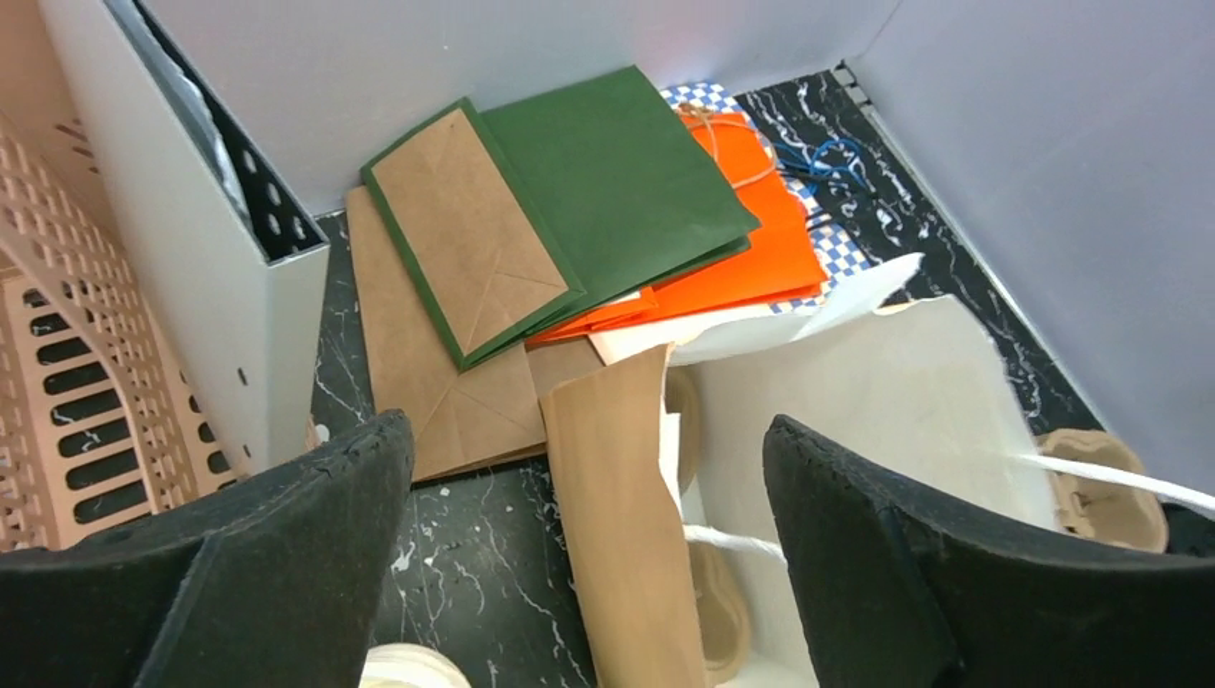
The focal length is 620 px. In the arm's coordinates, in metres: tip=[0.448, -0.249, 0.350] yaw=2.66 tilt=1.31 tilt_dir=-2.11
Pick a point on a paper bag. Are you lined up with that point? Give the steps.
Paper bag: at (887, 379)
Going straight down, the gripper lands at: (487, 562)
Offset right in the picture: about 0.151 m
Offset up in the picture: about 0.055 m
Picture right, in the arm's axes = (cos(yaw), sin(yaw)) = (cos(2.66), sin(2.66)) = (-0.886, 0.463)
Picture up, in the arm's axes = (-sin(yaw), cos(yaw)) = (-0.463, -0.886)
Move = offset right * picture right + offset up * picture up = 0.151 * (-0.886, 0.463) + 0.055 * (-0.463, -0.886) = (-0.159, 0.021) m
New position = tip + move = (0.448, -0.249) + (-0.159, 0.021) = (0.289, -0.228) m
Length of the move = sqrt((-0.159)^2 + 0.021^2) = 0.160 m
Lined up (within 0.02 m)? 0.160 >= 0.02, so no
